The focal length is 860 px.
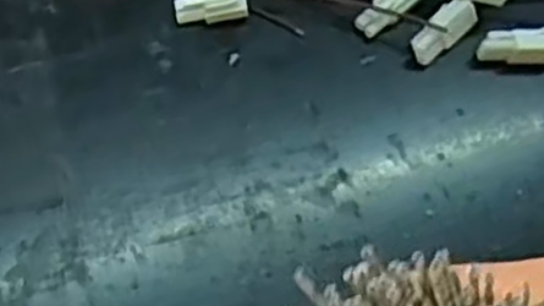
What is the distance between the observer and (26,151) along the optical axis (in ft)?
0.916

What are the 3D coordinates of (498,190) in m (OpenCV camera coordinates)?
(0.072, 0.012, 0.295)

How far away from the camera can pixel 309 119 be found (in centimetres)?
29.7

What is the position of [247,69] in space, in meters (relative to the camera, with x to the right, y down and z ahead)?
(-0.009, -0.029, 0.303)

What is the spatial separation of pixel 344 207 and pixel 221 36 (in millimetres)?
75

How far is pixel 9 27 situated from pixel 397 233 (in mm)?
151

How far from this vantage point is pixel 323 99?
0.988ft

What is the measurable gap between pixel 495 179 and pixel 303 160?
0.204 feet

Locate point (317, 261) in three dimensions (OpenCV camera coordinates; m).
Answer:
(0.014, 0.034, 0.277)

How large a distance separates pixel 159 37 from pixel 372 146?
82mm

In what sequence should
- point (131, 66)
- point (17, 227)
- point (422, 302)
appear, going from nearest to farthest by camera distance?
point (422, 302) → point (17, 227) → point (131, 66)

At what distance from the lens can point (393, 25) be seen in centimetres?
31.2

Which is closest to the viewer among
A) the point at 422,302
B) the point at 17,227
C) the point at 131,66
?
the point at 422,302

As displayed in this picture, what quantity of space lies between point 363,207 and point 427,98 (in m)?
0.047

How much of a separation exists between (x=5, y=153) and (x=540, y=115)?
0.180 metres

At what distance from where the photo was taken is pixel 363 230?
0.931 feet

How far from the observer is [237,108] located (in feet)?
0.971

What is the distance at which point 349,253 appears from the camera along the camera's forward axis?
0.279m

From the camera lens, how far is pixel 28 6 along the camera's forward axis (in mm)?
303

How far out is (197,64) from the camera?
11.86 inches

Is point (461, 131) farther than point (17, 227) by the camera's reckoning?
Yes

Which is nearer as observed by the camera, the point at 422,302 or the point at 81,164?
the point at 422,302

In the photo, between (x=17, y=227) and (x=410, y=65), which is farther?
(x=410, y=65)
